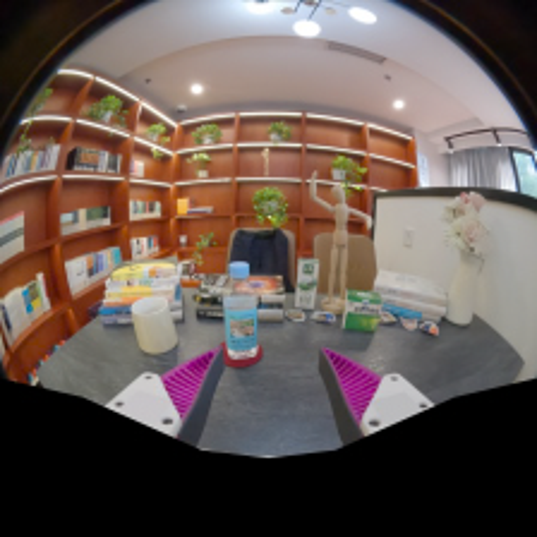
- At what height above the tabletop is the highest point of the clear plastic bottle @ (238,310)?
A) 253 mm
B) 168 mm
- B
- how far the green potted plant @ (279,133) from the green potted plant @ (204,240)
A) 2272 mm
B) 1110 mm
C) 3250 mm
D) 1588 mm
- D
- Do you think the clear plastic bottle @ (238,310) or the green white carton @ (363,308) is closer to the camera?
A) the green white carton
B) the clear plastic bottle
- B
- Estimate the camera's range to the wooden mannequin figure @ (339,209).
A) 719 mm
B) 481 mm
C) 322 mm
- B
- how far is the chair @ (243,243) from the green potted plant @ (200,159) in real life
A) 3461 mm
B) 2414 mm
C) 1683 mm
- C
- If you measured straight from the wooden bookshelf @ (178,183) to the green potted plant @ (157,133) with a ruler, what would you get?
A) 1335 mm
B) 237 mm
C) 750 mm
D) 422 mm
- C
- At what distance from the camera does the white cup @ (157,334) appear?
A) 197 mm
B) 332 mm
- B
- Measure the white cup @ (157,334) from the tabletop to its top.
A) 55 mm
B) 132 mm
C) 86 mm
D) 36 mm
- C
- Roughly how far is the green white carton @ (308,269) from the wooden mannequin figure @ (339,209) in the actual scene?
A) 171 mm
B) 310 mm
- A
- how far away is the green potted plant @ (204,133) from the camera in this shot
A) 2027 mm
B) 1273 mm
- A
